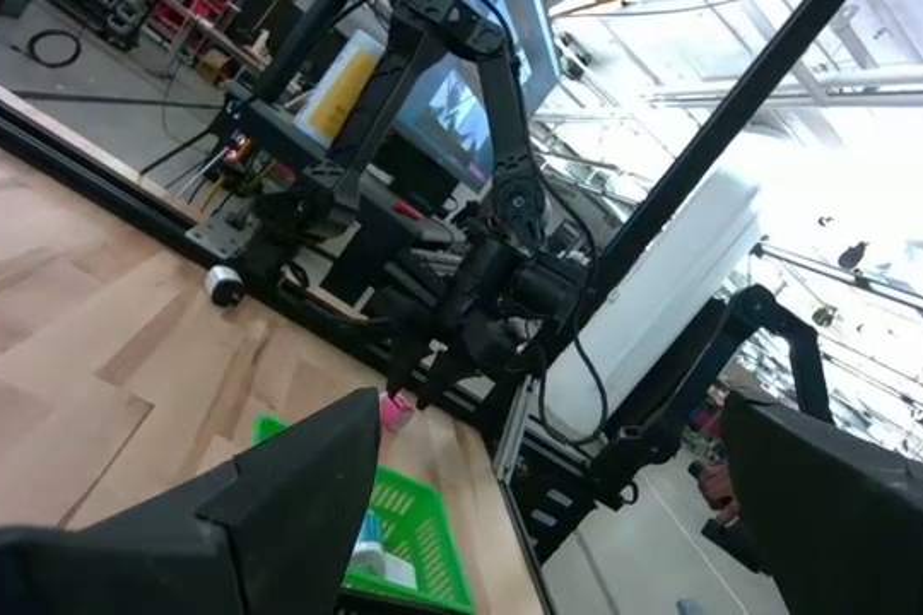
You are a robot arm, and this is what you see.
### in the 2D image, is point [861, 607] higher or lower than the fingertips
Lower.

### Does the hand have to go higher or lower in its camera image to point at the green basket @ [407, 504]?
Down.

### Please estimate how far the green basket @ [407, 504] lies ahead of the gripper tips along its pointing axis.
24.4 centimeters.

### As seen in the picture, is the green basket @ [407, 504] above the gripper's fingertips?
No.

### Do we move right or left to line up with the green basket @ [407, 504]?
Left.

